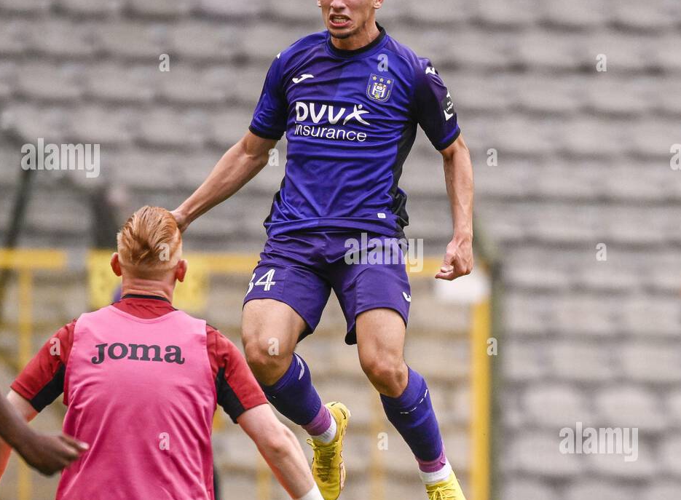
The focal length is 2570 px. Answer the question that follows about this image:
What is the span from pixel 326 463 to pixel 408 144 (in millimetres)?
1392

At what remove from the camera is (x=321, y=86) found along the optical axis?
30.5 feet

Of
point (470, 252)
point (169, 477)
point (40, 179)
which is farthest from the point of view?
point (40, 179)

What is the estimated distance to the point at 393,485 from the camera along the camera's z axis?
15.2m

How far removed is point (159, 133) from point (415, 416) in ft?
28.7

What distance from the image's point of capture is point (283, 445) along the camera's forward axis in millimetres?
7126

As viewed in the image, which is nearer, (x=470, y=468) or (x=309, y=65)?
(x=309, y=65)

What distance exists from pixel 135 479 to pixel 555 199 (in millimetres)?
11395

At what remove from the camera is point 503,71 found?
61.1ft

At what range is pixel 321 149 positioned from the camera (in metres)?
9.27

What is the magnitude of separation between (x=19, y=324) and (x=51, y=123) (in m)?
3.53

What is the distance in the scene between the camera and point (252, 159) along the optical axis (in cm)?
973

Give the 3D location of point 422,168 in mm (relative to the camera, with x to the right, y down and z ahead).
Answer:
(574, -574, 18081)

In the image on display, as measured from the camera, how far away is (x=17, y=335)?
579 inches

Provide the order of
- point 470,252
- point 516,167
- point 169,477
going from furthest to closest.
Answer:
point 516,167 > point 470,252 > point 169,477

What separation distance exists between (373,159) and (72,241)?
6.12 m

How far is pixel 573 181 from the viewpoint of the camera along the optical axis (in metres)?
18.0

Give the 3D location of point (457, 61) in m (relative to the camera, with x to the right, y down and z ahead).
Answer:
(0.84, -1.36, 18.57)

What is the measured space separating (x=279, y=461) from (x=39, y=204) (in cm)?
811

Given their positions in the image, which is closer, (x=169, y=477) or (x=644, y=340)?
(x=169, y=477)

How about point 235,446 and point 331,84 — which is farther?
point 235,446

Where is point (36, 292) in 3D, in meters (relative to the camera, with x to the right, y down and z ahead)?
(-1.75, 0.25, 14.75)

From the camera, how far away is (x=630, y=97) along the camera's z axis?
60.9 feet
